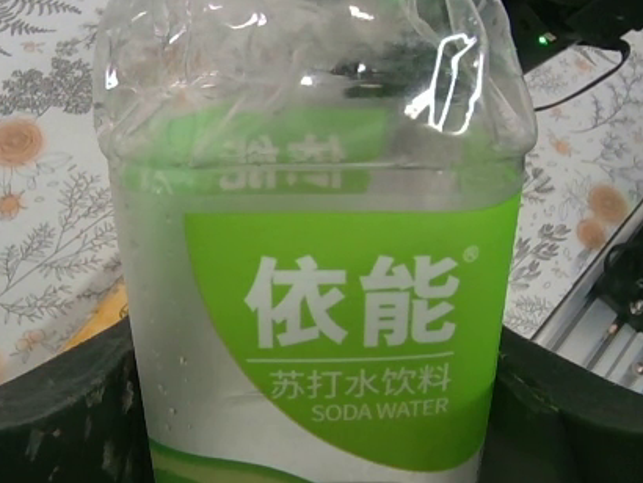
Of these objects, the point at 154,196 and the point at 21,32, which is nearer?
the point at 154,196

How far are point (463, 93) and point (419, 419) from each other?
42 millimetres

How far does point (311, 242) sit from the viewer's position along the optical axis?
71mm

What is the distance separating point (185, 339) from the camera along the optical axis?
0.254 ft

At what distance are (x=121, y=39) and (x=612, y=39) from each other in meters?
0.288

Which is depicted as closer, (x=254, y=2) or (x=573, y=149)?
(x=254, y=2)

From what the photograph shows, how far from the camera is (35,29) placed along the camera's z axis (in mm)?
501

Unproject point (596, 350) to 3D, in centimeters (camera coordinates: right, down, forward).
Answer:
(22.2, 8.8, 50.1)

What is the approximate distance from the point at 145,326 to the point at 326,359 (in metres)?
0.025

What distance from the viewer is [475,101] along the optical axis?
0.074 m

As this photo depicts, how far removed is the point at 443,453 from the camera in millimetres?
85

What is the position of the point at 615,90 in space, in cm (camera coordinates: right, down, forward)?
(30.4, -15.6, 63.0)

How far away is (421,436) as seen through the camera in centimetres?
8.3

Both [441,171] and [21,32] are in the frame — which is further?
[21,32]

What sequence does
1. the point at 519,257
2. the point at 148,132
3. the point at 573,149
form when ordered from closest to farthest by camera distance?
the point at 148,132
the point at 519,257
the point at 573,149

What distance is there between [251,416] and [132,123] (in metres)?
0.040

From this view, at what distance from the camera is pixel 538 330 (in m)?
0.495

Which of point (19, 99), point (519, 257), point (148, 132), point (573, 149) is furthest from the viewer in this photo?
point (573, 149)

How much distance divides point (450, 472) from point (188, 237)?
49 millimetres

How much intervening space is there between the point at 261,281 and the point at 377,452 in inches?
1.14

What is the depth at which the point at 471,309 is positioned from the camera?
0.079 m

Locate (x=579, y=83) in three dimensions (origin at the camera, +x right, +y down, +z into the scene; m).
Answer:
(0.263, -0.161, 0.621)

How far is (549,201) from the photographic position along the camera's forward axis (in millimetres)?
551
